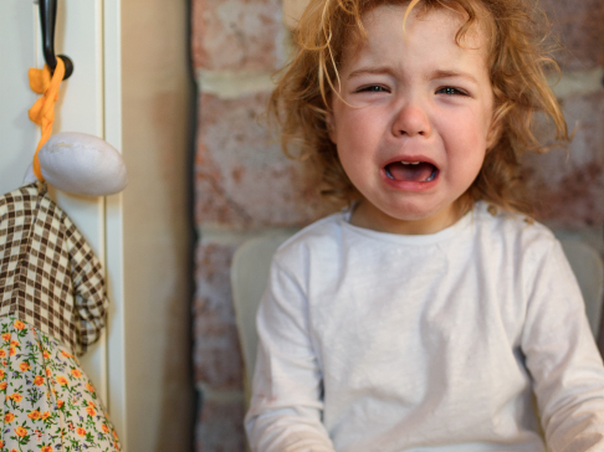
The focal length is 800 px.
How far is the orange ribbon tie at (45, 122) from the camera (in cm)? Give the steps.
Opposite edges: (42, 68), (42, 180)
Physical span ≈ 11.8 cm
Span in pixels = 180 - 68 = 112 px
Distance from the camera = focal length × physical span / span in pixels = 800 × 11.8 / 112 = 84.3 cm
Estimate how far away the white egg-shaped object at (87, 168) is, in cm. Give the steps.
Opposite edges: (39, 165), (125, 165)
Physical span ≈ 8.8 cm
Span in pixels = 125 - 39 = 86 px
Distance from the camera = focal length × physical span / span in pixels = 800 × 8.8 / 86 = 81.9 cm
